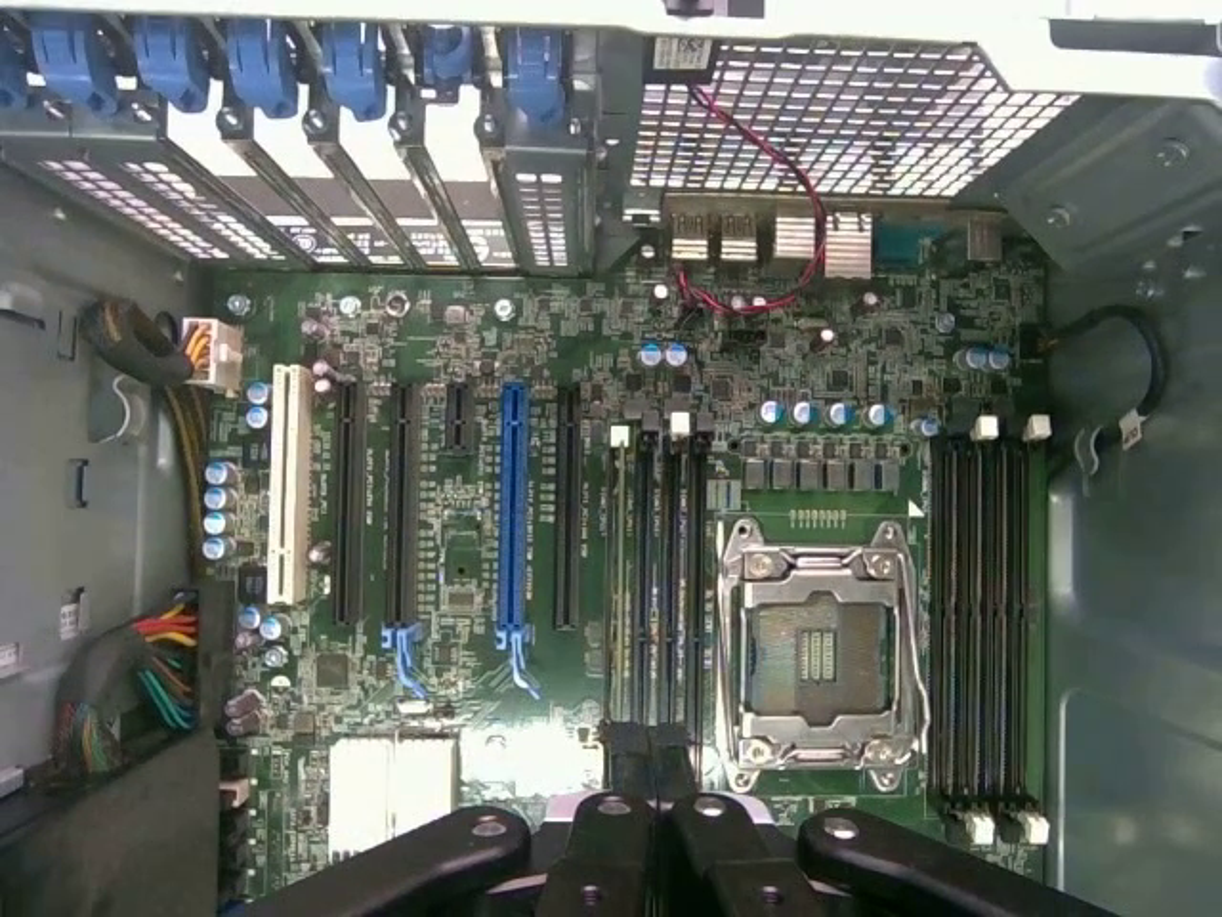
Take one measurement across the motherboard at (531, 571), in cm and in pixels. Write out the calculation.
Actual span ≈ 32.0 cm
Edge pixels: (225, 579), (1043, 559)
Span in the image = sqrt((1043 - 225)^2 + (579 - 559)^2) = 818 px
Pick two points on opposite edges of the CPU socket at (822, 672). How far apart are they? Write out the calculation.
Actual span ≈ 8.5 cm
Edge pixels: (822, 547), (822, 767)
Span in the image = 767 - 547 = 220 px
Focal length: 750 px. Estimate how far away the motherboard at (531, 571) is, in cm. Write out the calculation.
Distance from the camera = focal length * actual span / span in the image = 750 * 32.0 / 818 = 29.3 cm
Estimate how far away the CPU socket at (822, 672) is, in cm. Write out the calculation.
Distance from the camera = focal length * actual span / span in the image = 750 * 8.5 / 220 = 29.0 cm
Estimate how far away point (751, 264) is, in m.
0.29
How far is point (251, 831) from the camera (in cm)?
28.4
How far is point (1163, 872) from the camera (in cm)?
23.9
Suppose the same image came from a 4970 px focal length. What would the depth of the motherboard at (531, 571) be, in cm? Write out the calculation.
Distance from the camera = focal length * actual span / span in the image = 4970 * 32.0 / 818 = 194.4 cm
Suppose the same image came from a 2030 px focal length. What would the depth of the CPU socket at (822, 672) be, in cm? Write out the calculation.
Distance from the camera = focal length * actual span / span in the image = 2030 * 8.5 / 220 = 78.4 cm
